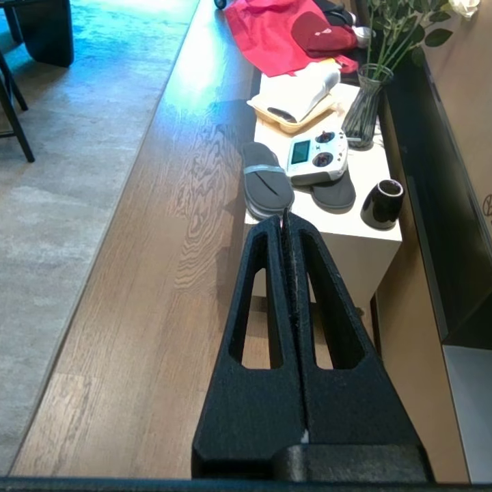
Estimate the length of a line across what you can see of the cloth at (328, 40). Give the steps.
Real span ≈ 22.6 cm
Edge pixels: (293, 26), (349, 49)
Span in pixels = √((349 - 293)² + (49 - 26)²) = 61 px
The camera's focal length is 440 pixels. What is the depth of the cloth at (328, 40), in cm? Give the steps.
Distance from the camera = focal length · real span / span in pixels = 440 · 22.6 / 61 = 163.0 cm
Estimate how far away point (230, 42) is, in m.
2.503
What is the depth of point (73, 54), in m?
2.256
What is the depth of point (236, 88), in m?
2.191
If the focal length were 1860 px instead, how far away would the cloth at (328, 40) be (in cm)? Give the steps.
Distance from the camera = focal length · real span / span in pixels = 1860 · 22.6 / 61 = 689.1 cm
